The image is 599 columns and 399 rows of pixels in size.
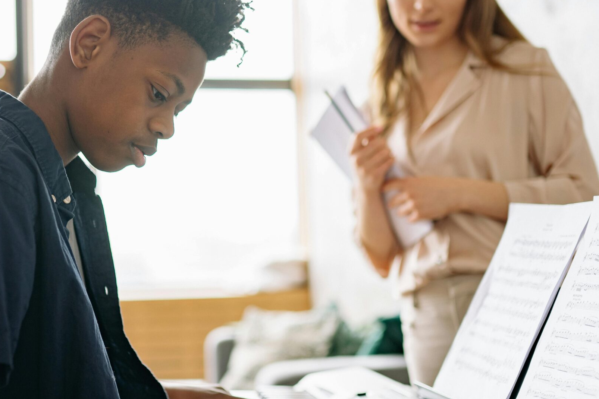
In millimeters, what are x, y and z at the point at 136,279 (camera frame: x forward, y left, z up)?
(5332, 1208, -596)

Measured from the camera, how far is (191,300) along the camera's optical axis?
5.01 meters

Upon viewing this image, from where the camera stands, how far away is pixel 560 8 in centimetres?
236

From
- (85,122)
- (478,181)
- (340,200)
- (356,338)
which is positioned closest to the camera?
(85,122)

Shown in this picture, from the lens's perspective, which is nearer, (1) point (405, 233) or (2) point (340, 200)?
(1) point (405, 233)

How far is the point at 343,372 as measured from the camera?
5.14ft

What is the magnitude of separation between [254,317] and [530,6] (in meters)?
2.13

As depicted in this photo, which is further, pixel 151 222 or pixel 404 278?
pixel 151 222

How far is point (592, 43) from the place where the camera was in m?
2.20

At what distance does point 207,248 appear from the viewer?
5472 mm

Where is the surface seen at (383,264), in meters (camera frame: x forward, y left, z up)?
(1.79, -0.21, -0.16)

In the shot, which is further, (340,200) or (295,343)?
(340,200)

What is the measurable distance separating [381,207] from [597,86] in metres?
0.89

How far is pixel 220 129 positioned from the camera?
554 cm

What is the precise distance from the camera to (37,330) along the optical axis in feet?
2.65

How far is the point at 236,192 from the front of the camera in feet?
18.2

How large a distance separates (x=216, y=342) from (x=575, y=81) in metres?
2.42

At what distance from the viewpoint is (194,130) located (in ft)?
18.0

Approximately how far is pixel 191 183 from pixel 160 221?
0.36 metres

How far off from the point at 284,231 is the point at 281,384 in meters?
2.90

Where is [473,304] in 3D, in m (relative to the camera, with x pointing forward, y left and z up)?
(1.18, -0.28, -0.17)

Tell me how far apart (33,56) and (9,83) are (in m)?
0.29

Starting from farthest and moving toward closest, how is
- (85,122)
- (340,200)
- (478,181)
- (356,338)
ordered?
(340,200), (356,338), (478,181), (85,122)
